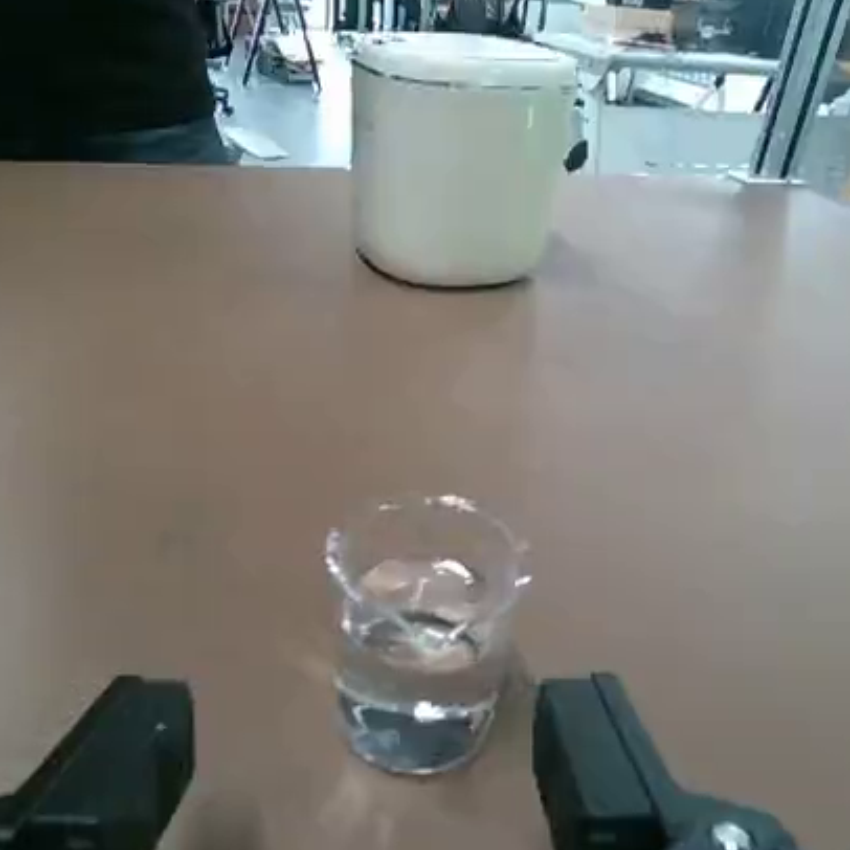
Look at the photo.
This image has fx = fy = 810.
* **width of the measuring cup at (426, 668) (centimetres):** 4.4
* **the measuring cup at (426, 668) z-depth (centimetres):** 19.6
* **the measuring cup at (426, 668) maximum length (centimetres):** 7.3
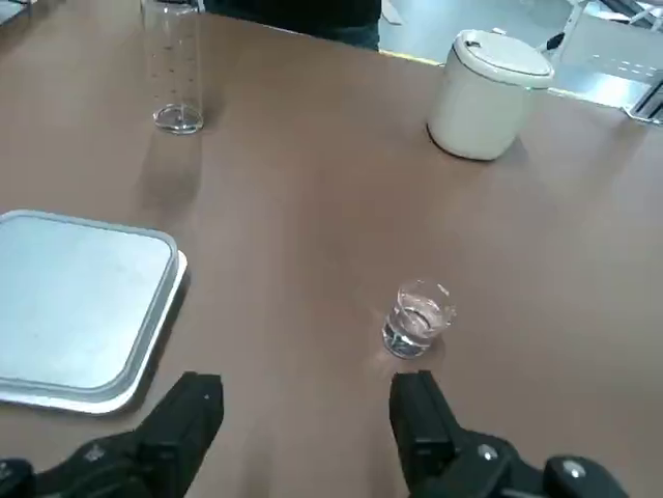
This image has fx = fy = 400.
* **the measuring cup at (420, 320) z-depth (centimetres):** 33.4
